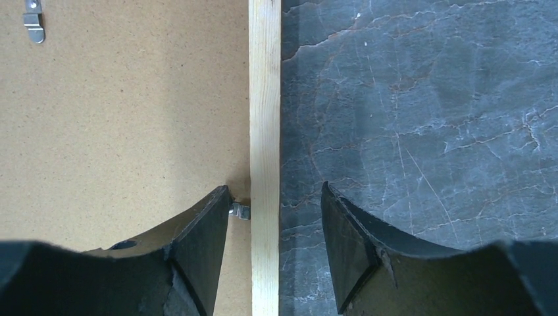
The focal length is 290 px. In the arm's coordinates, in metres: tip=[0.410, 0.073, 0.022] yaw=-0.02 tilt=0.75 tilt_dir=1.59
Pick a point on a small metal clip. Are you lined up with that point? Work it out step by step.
Small metal clip: pixel (33, 16)
Where the gripper would land, going straight down: (275, 188)
Offset right in the image ≈ -0.125 m
Offset up in the image ≈ 0.090 m
Image right, in the arm's axes = (cos(yaw), sin(yaw)) = (cos(-0.02), sin(-0.02)) = (1.000, -0.020)
Image up, in the arm's axes = (-sin(yaw), cos(yaw)) = (0.020, 1.000)
Move = offset right × image right + offset up × image up = -0.125 × (1.000, -0.020) + 0.090 × (0.020, 1.000) = (-0.123, 0.092) m
New position = tip + move = (0.410, 0.073) + (-0.123, 0.092) = (0.287, 0.165) m
Length of the move = √((-0.123)² + 0.092²) = 0.154 m
Lined up (within 0.02 m)? 0.154 ≥ 0.02, so no
